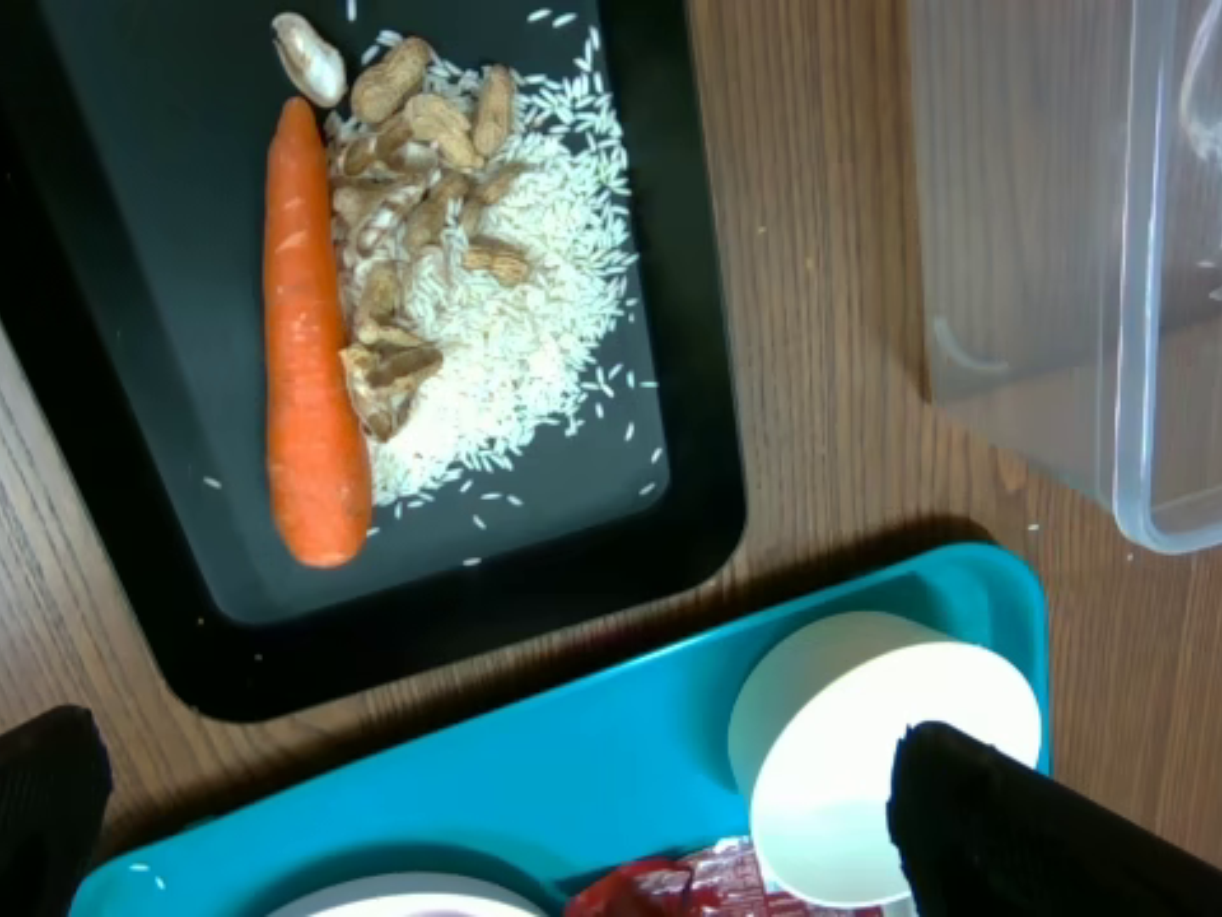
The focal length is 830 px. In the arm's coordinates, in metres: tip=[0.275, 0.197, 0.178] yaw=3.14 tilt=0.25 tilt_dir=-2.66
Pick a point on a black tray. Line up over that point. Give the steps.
Black tray: at (87, 103)
Going straight down, the gripper lands at: (380, 396)
Offset right in the picture ≈ -0.074 m
Offset up in the picture ≈ 0.080 m
Picture right, in the arm's axes = (cos(yaw), sin(yaw)) = (cos(3.14), sin(3.14)) = (-1.000, 0.002)
Picture up, in the arm's axes = (-sin(yaw), cos(yaw)) = (-0.002, -1.000)
Move = offset right * picture right + offset up * picture up = -0.074 * (-1.000, 0.002) + 0.080 * (-0.002, -1.000) = (0.074, -0.080) m
Target = tip + move = (0.275, 0.197) + (0.074, -0.080) = (0.349, 0.117) m
Length of the move = sqrt(0.074^2 + (-0.080)^2) = 0.109 m
Lined up before moving (within 0.02 m)? 0.109 >= 0.02, so no
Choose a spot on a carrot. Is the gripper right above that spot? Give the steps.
Carrot: at (314, 434)
Going straight down, the gripper lands at: (380, 396)
Offset right in the picture ≈ -0.020 m
Offset up in the picture ≈ -0.011 m
Picture right, in the arm's axes = (cos(yaw), sin(yaw)) = (cos(3.14), sin(3.14)) = (-1.000, 0.002)
Picture up, in the arm's axes = (-sin(yaw), cos(yaw)) = (-0.002, -1.000)
Move = offset right * picture right + offset up * picture up = -0.020 * (-1.000, 0.002) + (-0.011) * (-0.002, -1.000) = (0.020, 0.011) m
Target = tip + move = (0.275, 0.197) + (0.020, 0.011) = (0.295, 0.208) m
Length of the move = sqrt(0.020^2 + 0.011^2) = 0.023 m
Lined up (within 0.02 m)? 0.023 >= 0.02, so no
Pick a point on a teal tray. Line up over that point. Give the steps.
Teal tray: at (568, 785)
Going straight down, the gripper lands at: (380, 396)
Offset right in the picture ≈ 0.071 m
Offset up in the picture ≈ -0.178 m
Picture right, in the arm's axes = (cos(yaw), sin(yaw)) = (cos(3.14), sin(3.14)) = (-1.000, 0.002)
Picture up, in the arm's axes = (-sin(yaw), cos(yaw)) = (-0.002, -1.000)
Move = offset right * picture right + offset up * picture up = 0.071 * (-1.000, 0.002) + (-0.178) * (-0.002, -1.000) = (-0.071, 0.178) m
Target = tip + move = (0.275, 0.197) + (-0.071, 0.178) = (0.204, 0.375) m
Length of the move = sqrt((-0.071)^2 + 0.178^2) = 0.192 m
Lined up before moving (within 0.02 m)? 0.192 >= 0.02, so no
